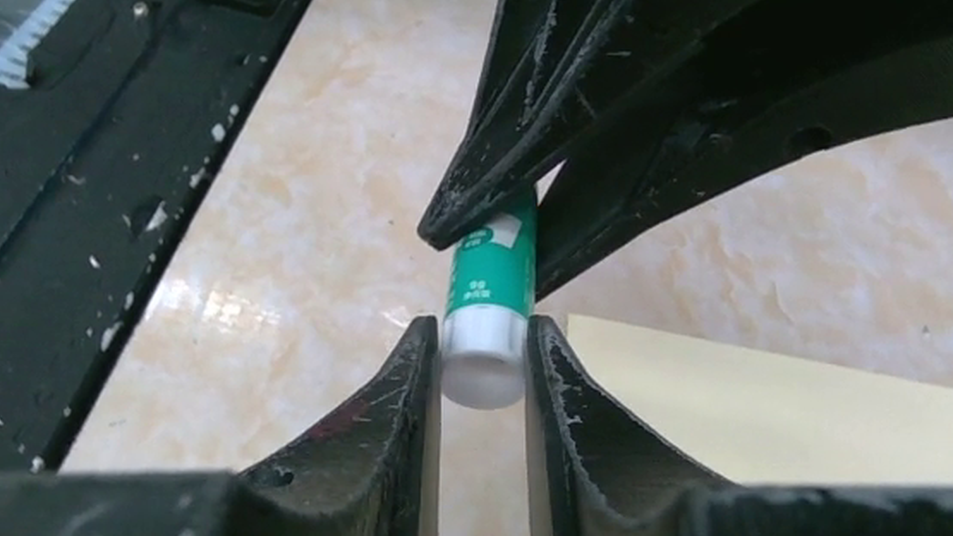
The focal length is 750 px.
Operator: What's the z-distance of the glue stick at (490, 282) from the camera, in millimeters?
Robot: 155mm
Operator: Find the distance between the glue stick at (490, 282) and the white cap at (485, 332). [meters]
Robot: 0.013m
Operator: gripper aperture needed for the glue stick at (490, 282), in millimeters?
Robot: 18mm
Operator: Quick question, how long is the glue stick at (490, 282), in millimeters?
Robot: 42mm
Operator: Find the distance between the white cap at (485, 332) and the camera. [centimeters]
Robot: 14.6cm
